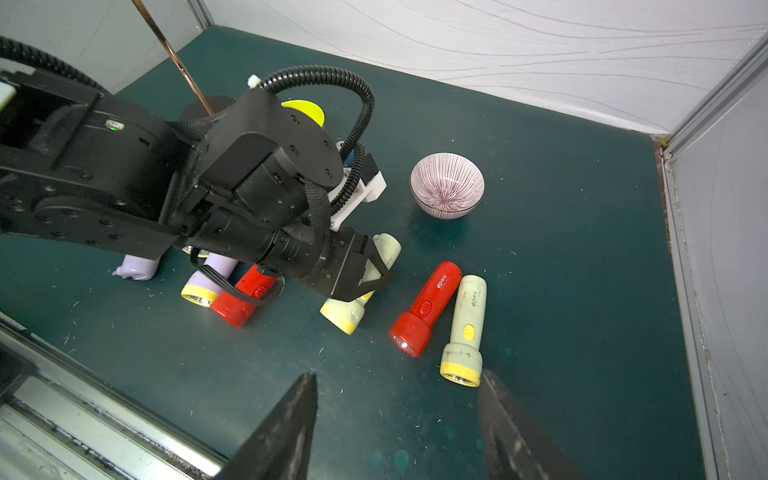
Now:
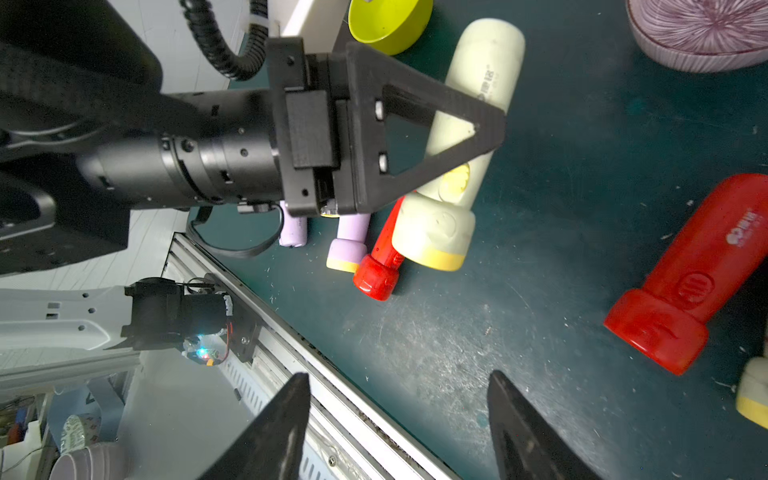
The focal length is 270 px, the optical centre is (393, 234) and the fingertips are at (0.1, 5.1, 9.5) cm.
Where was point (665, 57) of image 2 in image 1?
[424, 208]
